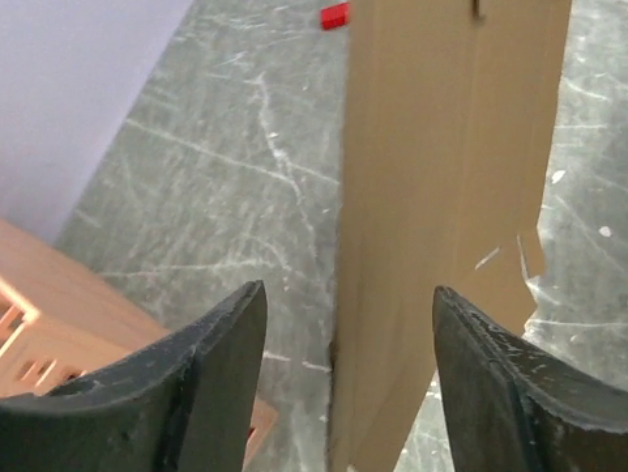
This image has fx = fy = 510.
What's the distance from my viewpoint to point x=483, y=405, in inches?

3.5 in

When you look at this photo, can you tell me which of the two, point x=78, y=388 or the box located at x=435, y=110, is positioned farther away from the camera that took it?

the box located at x=435, y=110

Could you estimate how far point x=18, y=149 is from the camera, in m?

0.646 m

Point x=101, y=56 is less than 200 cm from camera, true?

yes

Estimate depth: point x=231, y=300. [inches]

5.0 in

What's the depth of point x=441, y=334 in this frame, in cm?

13.0 cm

